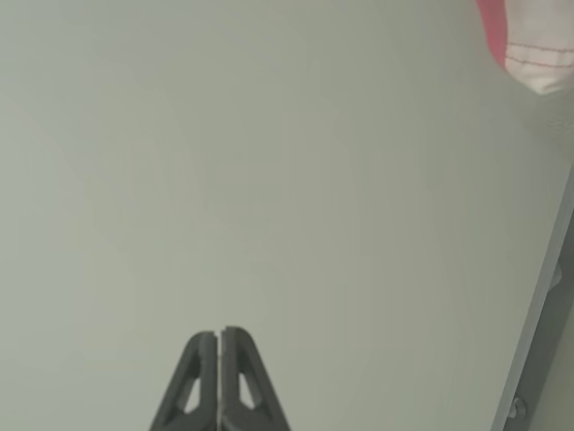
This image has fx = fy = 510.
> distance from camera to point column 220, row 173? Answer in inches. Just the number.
26.7
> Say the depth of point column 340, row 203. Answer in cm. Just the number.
71.0
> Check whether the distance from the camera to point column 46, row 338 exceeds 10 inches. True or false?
True.
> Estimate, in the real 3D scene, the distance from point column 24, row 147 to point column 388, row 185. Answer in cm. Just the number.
48.0
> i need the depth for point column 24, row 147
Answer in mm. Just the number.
637
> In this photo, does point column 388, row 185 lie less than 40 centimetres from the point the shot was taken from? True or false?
False.
